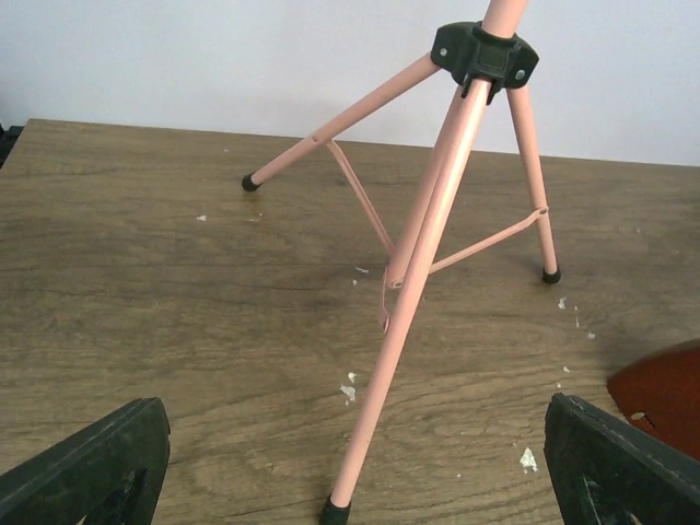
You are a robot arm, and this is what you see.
The camera is separated from point column 655, row 418 by 0.38 m.
In this image, the depth of point column 115, row 119 is roughly 0.54 m.
For point column 662, row 366 versus point column 306, row 487, the deeper object is point column 662, row 366.
